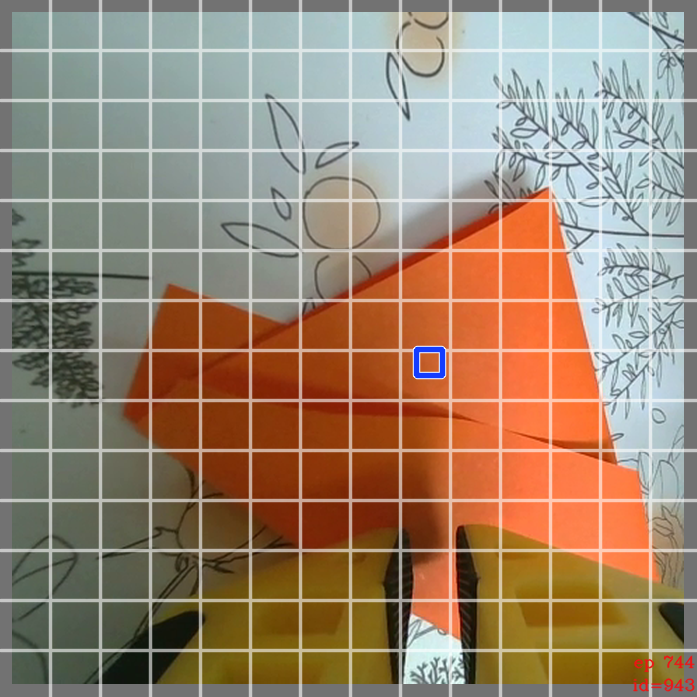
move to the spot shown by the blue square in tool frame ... left: 0 cm, then up: 3 cm, then forward: 1 cm
